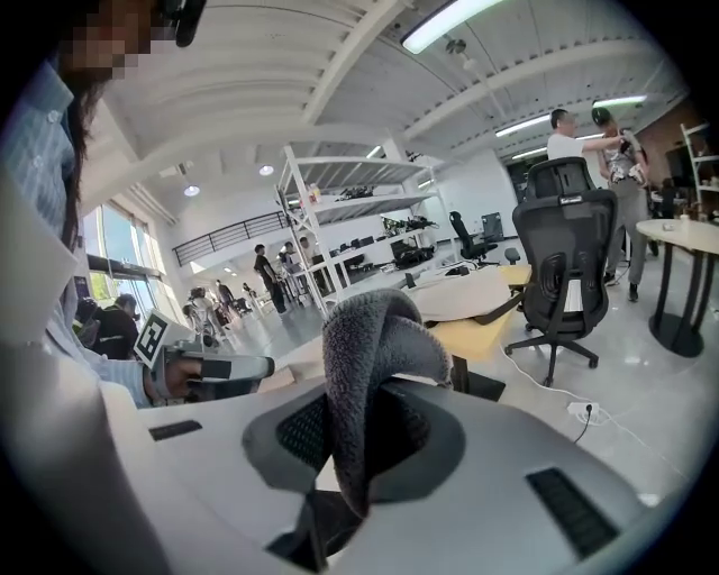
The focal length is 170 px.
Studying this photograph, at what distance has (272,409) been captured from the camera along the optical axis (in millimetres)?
58

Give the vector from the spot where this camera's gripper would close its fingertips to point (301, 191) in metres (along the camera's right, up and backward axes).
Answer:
(-0.418, 0.812, -1.029)

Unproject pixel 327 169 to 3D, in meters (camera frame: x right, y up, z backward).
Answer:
(-0.290, 1.169, -1.392)

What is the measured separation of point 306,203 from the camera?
1.159 m

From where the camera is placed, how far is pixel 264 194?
5.820 metres

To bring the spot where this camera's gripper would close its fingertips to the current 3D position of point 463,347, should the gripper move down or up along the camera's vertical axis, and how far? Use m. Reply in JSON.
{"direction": "down", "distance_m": 0.084}

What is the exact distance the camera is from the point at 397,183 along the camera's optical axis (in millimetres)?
2493

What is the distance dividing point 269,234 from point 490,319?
750.7 centimetres

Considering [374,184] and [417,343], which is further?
[374,184]

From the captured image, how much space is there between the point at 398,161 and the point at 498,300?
2013mm

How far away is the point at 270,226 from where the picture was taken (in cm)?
624.4

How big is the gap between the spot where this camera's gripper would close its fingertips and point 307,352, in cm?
188.2

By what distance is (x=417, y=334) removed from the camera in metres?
0.092

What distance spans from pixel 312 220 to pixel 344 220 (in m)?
0.903

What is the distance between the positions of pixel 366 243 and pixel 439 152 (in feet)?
13.108

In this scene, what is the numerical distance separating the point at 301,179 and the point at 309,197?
0.153 meters

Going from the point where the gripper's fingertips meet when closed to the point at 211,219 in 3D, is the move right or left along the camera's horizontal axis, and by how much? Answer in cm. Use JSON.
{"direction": "left", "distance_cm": 556.2}

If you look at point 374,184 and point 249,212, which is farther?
point 249,212

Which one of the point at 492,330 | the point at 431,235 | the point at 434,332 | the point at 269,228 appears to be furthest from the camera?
the point at 269,228

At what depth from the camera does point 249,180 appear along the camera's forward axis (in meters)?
5.380

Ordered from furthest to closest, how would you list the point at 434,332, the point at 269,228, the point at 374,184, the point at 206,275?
the point at 269,228 > the point at 206,275 > the point at 374,184 > the point at 434,332

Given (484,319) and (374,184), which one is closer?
(484,319)

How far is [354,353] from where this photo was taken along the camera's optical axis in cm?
7.5

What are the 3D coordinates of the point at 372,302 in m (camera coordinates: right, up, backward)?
(0.007, -0.005, -0.080)

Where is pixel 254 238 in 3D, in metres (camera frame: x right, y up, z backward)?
(-4.144, 2.144, -6.024)

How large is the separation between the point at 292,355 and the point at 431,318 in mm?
1644

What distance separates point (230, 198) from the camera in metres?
5.205
